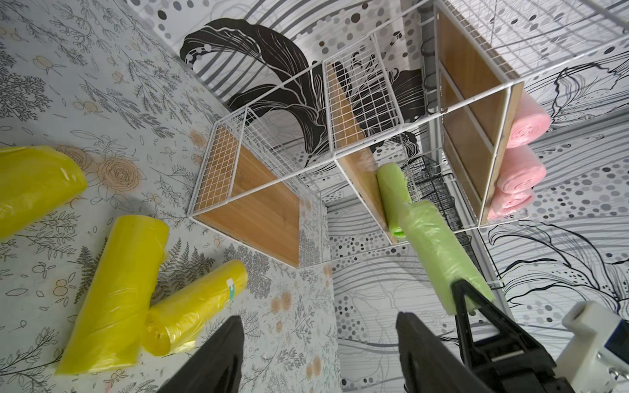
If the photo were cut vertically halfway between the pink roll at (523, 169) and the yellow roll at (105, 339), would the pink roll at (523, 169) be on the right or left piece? right
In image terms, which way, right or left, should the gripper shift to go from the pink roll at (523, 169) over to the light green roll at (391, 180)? left
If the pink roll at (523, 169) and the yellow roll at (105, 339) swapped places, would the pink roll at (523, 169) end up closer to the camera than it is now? yes
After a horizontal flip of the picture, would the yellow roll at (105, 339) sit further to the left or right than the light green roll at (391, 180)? right
